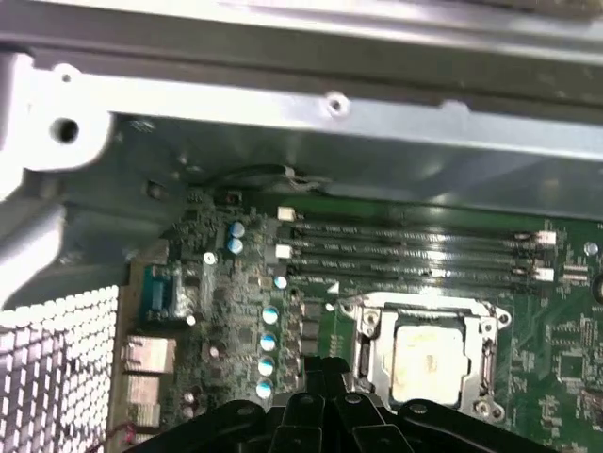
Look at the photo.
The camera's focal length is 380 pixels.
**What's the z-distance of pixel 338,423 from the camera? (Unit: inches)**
4.1 inches

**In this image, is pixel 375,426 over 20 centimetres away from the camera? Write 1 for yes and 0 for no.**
0

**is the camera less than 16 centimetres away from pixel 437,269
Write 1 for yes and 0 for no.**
0

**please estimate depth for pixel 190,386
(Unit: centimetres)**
21.2 centimetres

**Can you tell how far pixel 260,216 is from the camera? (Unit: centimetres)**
21.8 centimetres

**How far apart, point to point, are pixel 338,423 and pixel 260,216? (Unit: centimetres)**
13.4 centimetres

